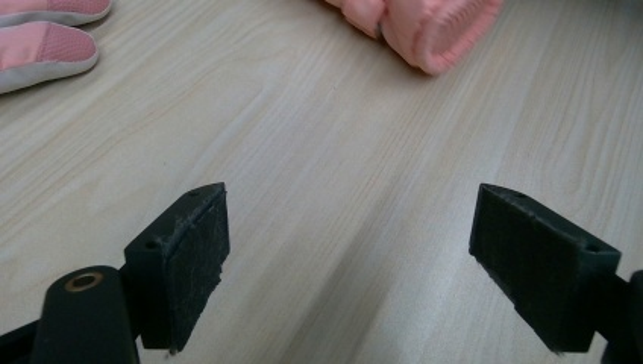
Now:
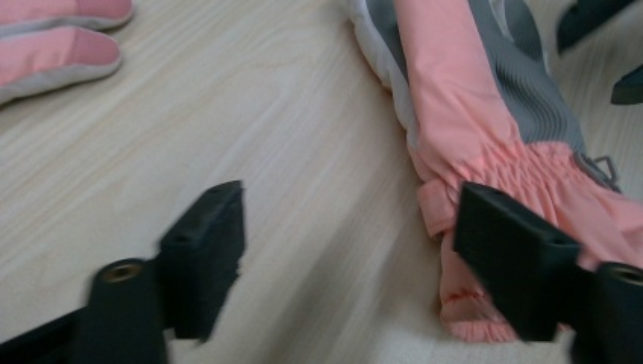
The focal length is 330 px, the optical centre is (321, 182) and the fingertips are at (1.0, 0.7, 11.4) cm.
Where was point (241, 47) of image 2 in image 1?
[224, 41]
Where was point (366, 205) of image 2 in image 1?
[351, 202]
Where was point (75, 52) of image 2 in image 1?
[47, 48]
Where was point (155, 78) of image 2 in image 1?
[134, 73]
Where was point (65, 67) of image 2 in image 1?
[37, 64]
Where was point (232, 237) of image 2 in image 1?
[211, 241]
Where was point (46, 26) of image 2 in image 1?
[16, 21]
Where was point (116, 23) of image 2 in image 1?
[92, 18]
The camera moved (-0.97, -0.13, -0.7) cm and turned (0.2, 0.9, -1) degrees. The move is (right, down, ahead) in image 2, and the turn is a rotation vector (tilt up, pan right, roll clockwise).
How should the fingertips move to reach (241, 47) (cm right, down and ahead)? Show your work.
In image 1: (224, 41)
Lens distortion: small
Corrected for the turn = (224, 41) rotated by (-0.2, -0.9, 1) degrees = (221, 40)
Shift in x = 221 - 241 = -20 px
Pixels from centre = 221 - 321 = -100 px
Depth = (focal length · move right - pixels from centre · move ahead) / shift = (330 · (-0.97) - (-100) · (-0.7)) / (-20) = (-320.1 - 70) / (-20) = -390.1 / (-20) = 19.5 cm
Right of the camera = (x - centre x) · depth / focal length = (241 - 321) · 19.5 / 330 = -4.7 cm
Down from the camera = (y - centre y) · depth / focal length = (47 - 182) · 19.5 / 330 = -8.0 cm
Offset = (right, down, depth) - fingertips = (-4.7, -8.0, 19.5) - (1.0, 0.7, 11.4) = (-5.7, -8.7, 8.1) cm
Between the fingers? no
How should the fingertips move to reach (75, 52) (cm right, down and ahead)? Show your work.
In image 1: (47, 48)
Lens distortion: small
Corrected for the turn = (47, 48) rotated by (-0.2, -0.9, 1) degrees = (41, 43)
Shift in x = 41 - 75 = -34 px
Pixels from centre = 41 - 321 = -280 px
Depth = (focal length · move right - pixels from centre · move ahead) / shift = (330 · (-0.97) - (-280) · (-0.7)) / (-34) = (-320.1 - 196) / (-34) = -516.1 / (-34) = 15.2 cm
Right of the camera ≈ -11.5 cm
Down from the camera ≈ -6.1 cm
Offset = (right, down, depth) - fingertips = (-11.5, -6.1, 15.2) - (1.0, 0.7, 11.4) = (-12.5, -6.8, 3.8) cm
Between the fingers? no
